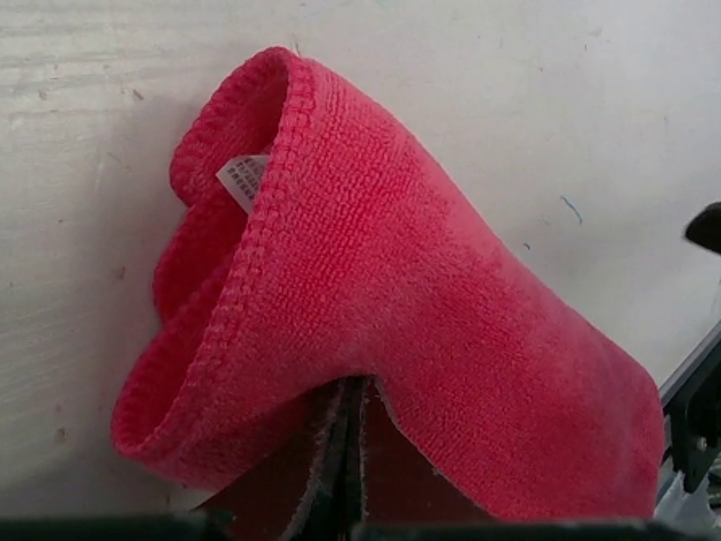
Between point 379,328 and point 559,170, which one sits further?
point 559,170

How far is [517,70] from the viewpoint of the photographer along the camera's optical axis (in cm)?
25.5

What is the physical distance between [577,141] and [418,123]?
11.7cm

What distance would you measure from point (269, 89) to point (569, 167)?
195 millimetres

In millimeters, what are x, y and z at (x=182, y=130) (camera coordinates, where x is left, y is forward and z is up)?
(42, 151, 33)

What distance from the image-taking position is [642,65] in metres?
0.347

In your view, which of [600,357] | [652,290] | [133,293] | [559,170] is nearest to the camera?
[133,293]

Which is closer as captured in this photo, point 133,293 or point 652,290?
point 133,293

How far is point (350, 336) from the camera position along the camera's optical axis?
126 mm

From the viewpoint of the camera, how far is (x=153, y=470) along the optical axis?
4.72 inches

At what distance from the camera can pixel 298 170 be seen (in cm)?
11.5

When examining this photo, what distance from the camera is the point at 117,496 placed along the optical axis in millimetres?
143

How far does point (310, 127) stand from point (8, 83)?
6.0 cm

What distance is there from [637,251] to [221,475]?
29.9 centimetres

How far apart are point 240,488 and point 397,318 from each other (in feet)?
0.184

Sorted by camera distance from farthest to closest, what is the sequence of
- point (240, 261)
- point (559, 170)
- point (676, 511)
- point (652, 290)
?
point (676, 511) > point (652, 290) > point (559, 170) > point (240, 261)

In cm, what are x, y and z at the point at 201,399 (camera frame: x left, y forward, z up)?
(2.8, 11.5, -2.3)

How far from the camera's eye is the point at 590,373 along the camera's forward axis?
16.3cm

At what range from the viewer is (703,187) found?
0.435 metres

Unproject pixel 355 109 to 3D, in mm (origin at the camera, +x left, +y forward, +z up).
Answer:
(1, 125, 32)

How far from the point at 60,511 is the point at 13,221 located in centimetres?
6.1

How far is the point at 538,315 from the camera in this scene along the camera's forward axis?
0.500ft
